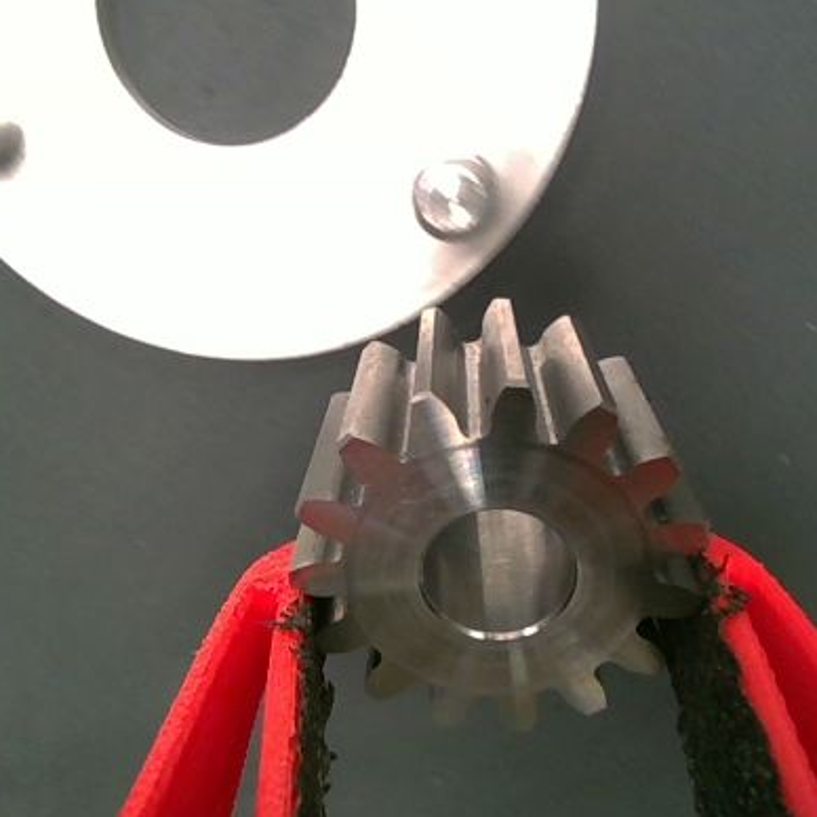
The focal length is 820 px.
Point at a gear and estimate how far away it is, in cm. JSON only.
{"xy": [495, 512], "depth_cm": 8.1}
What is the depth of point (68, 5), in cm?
15.0
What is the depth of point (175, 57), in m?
0.157
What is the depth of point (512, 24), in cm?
14.9
